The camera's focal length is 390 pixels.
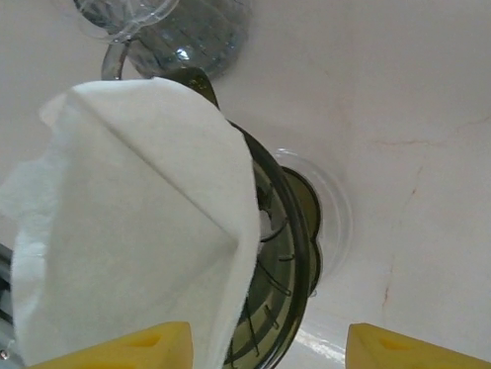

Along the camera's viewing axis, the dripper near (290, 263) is 12.5cm out.
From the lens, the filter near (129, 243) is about 13.6cm away.
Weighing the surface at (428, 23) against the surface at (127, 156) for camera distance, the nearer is the surface at (127, 156).
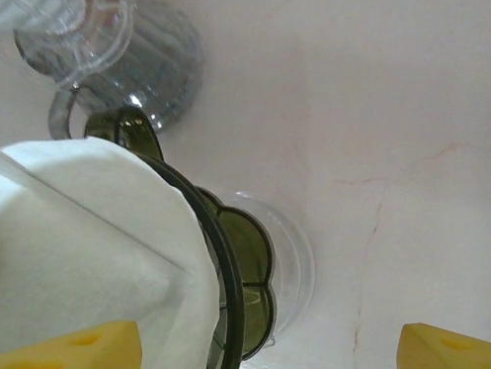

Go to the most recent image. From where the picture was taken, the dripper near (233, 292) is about 11.0cm away.
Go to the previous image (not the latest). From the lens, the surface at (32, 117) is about 38.8cm away.
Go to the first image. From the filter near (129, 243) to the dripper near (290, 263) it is 5.7cm.
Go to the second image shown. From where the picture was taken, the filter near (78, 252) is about 13.4cm away.
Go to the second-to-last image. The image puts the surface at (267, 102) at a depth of 30.4cm.
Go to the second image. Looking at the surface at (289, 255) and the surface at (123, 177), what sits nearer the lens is the surface at (123, 177).
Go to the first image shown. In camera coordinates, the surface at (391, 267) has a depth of 26.8cm.
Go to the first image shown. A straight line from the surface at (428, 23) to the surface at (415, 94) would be 4.9cm long.
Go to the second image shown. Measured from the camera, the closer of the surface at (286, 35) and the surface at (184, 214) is the surface at (184, 214).
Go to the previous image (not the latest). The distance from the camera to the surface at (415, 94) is 26.7cm.
